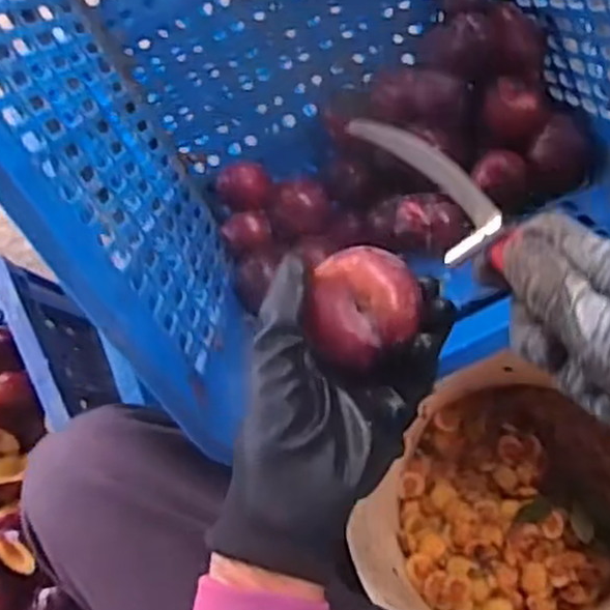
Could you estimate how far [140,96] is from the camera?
2.424 ft

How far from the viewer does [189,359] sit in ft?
1.837

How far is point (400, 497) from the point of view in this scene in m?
0.758

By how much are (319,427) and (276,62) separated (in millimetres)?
449

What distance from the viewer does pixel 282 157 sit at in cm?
76.1

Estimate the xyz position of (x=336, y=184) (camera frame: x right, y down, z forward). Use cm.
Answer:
(3.2, -10.5, 72.8)

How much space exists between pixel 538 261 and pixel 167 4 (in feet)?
1.661

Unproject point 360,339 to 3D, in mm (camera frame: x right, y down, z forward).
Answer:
(29, 17, 388)

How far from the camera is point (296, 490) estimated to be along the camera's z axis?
1.232 feet

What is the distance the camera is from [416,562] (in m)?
0.705

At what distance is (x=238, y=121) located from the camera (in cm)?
75.4

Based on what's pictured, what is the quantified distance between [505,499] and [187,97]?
1.512 feet

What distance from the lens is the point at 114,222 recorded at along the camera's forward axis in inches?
22.32

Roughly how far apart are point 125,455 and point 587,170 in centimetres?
41.1

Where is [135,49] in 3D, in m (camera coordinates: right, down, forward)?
(-0.136, -0.213, 0.737)

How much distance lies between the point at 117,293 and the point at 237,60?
315 millimetres

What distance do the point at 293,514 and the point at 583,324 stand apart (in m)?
0.162

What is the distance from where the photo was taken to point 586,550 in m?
0.707
